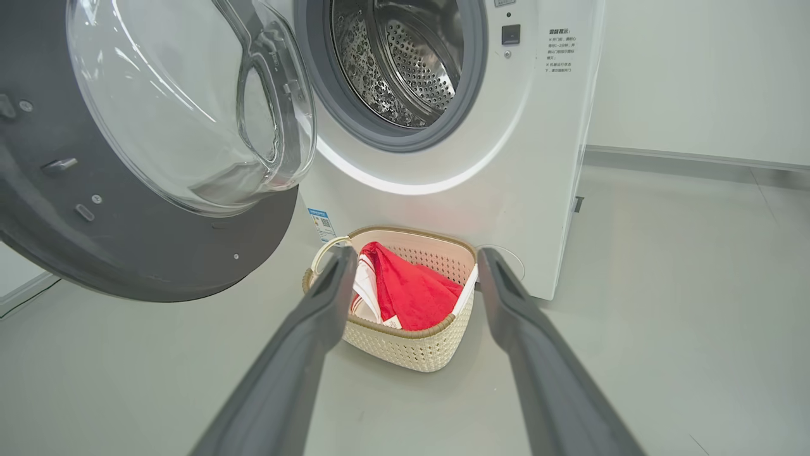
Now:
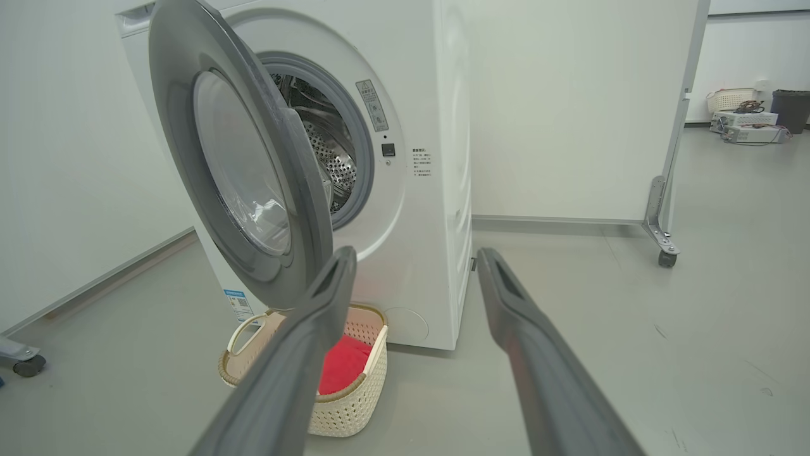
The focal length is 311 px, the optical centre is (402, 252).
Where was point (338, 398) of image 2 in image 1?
[424, 336]
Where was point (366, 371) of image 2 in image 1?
[455, 312]
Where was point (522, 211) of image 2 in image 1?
[651, 141]
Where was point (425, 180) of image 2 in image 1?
[561, 77]
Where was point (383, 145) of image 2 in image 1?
[504, 28]
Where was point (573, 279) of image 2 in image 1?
[710, 232]
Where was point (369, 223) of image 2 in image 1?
[470, 140]
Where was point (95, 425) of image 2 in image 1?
[196, 327]
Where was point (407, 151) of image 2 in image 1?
[540, 34]
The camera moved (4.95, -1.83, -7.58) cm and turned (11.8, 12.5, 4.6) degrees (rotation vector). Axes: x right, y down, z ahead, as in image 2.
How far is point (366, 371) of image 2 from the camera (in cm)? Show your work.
In image 1: (455, 312)
Lens distortion: small
Corrected for the turn = (455, 312) rotated by (-11.8, -12.5, -4.6) degrees = (395, 379)
Disparity in x = 395 - 366 = 29 px
Pixels from centre = 395 - 402 = -7 px
Depth = (focal length × move right - pixels from centre × move ahead) / disparity = (311 × 4.95 - (-7) × (-7.58)) / 29 = (1539.45 - 53.06) / 29 = 1486.39 / 29 = 51.3 cm
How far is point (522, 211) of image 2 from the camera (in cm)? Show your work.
In image 1: (651, 141)
Lens distortion: too large to triangulate
Depth by eye ≈ 108.7 cm
